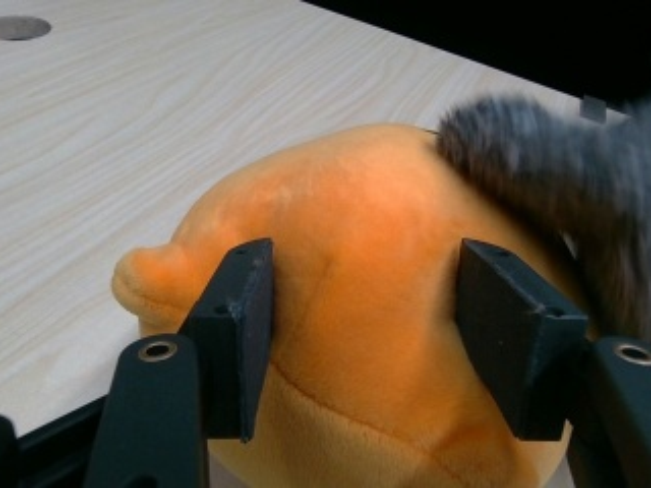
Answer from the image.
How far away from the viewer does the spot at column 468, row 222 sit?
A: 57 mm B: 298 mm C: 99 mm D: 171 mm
C: 99 mm

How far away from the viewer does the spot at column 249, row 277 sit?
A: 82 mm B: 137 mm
A: 82 mm

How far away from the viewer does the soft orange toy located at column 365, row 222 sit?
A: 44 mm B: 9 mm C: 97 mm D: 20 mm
C: 97 mm

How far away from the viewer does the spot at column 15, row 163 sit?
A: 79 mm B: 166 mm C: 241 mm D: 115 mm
C: 241 mm

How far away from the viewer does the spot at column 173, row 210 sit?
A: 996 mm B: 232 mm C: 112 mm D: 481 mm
B: 232 mm

